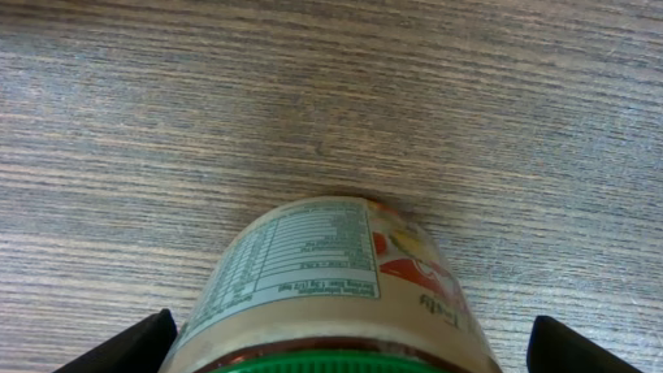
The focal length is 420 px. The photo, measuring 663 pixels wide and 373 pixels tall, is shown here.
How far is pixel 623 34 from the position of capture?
9.8cm

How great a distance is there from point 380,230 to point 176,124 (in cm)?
5.8

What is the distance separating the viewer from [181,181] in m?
0.113

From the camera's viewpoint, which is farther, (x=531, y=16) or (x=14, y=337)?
(x=14, y=337)

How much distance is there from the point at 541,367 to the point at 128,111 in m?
0.113

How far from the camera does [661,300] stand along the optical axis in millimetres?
123

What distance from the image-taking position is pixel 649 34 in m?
0.098

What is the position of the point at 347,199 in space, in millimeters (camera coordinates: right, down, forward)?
(4, 3, 110)

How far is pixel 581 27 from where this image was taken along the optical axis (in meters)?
0.098

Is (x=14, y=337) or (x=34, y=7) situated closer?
(x=34, y=7)

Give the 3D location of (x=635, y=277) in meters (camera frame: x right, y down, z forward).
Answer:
(0.090, 0.027, 0.120)

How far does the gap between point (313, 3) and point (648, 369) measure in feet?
0.497

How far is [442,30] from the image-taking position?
9.9 cm

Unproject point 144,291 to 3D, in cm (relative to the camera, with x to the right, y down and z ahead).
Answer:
(-5.4, 3.0, 12.4)

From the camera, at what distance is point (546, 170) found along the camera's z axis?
0.110 metres

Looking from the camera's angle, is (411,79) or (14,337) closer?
(411,79)

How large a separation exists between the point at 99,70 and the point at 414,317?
9.3cm

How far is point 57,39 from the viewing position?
0.102 metres

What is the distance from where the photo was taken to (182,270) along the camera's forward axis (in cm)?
12.2

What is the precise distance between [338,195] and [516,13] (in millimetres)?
63

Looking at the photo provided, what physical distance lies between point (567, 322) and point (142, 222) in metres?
0.128
